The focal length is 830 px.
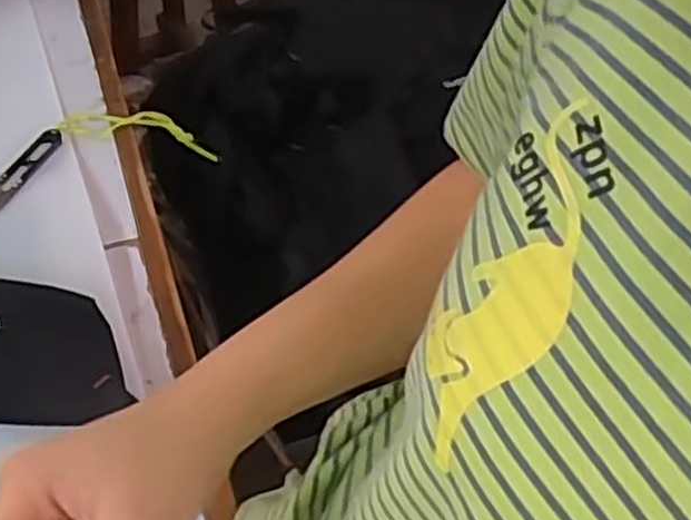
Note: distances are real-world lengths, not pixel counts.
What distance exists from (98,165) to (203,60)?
0.311 meters

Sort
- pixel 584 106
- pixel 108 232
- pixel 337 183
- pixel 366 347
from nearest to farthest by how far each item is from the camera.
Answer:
pixel 584 106 → pixel 366 347 → pixel 108 232 → pixel 337 183

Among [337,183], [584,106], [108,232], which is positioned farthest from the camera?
[337,183]

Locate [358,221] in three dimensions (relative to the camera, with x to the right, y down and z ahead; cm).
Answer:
(1.2, -3.9, 80.8)

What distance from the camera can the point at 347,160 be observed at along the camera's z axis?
83.3 centimetres

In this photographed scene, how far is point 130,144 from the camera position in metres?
0.695

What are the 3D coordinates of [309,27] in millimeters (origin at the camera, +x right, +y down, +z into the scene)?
(-40, -265, 922)

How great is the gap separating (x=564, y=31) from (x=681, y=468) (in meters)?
0.125

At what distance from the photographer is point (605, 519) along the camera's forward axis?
21.4 centimetres

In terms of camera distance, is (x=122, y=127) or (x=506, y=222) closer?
(x=506, y=222)

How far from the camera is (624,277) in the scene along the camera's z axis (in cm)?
21.3

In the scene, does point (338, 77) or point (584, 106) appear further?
point (338, 77)

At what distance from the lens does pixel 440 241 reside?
370 millimetres

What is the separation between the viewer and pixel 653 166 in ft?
0.701

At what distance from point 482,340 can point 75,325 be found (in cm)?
37.0

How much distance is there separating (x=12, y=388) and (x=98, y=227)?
15.3 centimetres

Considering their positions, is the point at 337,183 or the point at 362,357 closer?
the point at 362,357

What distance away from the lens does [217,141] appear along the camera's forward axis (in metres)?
0.851

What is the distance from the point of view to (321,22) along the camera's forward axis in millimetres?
924

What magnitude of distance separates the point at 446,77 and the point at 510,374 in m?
0.646

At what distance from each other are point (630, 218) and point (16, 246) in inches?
19.80

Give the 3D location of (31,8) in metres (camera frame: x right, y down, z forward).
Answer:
(-0.300, -0.241, 0.745)

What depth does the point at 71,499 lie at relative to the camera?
0.280 m
